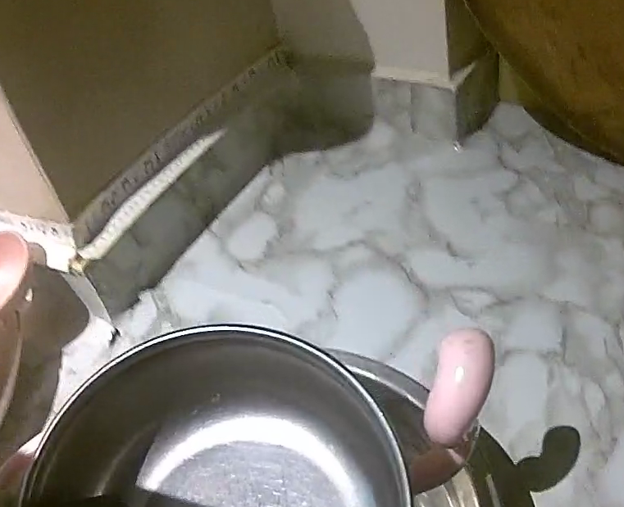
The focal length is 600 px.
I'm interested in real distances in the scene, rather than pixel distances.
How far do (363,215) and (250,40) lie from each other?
173 mm

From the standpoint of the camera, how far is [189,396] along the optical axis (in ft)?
0.620

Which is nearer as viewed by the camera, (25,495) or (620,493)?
(25,495)

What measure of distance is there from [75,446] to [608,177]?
39.6 cm

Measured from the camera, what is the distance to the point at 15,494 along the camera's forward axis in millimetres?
171

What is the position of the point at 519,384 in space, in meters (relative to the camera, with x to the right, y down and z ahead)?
(0.109, 0.067, 0.303)

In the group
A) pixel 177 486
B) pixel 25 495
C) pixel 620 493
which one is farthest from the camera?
pixel 620 493

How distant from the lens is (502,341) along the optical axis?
326 millimetres

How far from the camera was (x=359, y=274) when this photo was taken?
0.384m

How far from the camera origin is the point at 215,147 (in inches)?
17.36

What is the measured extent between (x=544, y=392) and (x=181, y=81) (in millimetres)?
314

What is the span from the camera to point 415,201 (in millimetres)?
427

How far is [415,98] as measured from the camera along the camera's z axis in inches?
18.01

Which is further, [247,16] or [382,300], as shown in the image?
[247,16]

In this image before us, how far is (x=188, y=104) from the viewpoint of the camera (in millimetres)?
428

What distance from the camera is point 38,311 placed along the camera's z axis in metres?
0.425

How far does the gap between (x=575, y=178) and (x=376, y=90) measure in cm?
16.6

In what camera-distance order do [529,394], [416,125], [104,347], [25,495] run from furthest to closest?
[416,125]
[104,347]
[529,394]
[25,495]

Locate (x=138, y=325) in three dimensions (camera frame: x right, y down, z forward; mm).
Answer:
(-115, 44, 392)

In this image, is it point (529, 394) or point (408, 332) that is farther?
point (408, 332)

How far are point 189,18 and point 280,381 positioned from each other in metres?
0.314

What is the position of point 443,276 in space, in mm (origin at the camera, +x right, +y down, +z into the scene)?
(80, 13, 369)

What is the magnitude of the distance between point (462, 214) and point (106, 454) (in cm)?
29.7
